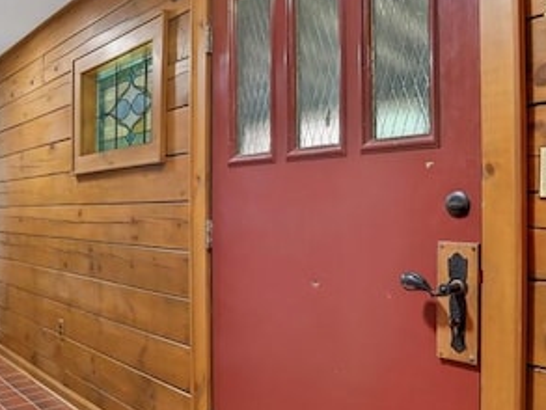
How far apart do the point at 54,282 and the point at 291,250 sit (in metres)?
2.09

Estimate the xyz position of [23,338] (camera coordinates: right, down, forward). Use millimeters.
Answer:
(-1779, 948, 3699)

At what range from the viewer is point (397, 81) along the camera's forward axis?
1.47 m

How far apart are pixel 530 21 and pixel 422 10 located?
293 millimetres

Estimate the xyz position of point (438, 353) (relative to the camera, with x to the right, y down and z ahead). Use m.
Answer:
(0.42, 0.38, 1.35)

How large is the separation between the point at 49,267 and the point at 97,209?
31.1 inches

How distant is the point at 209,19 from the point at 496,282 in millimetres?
1444

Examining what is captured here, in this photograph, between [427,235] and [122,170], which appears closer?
[427,235]

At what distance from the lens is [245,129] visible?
1930mm

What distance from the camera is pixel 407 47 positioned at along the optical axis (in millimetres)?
1454

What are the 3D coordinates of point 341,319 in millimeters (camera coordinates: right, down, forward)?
(203, 344, 1587)

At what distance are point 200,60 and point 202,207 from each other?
57cm

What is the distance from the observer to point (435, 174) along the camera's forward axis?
53.8 inches

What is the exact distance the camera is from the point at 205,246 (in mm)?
2050

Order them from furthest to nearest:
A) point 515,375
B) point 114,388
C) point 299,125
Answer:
point 114,388 → point 299,125 → point 515,375

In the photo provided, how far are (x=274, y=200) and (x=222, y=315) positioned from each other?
521mm

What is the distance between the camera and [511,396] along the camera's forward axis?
1.19m

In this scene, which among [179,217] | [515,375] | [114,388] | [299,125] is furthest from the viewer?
[114,388]

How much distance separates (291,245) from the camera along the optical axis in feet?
5.71

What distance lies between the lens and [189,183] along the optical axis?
84.6 inches

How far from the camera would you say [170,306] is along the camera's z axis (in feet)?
7.43

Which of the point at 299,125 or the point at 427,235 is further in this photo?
the point at 299,125
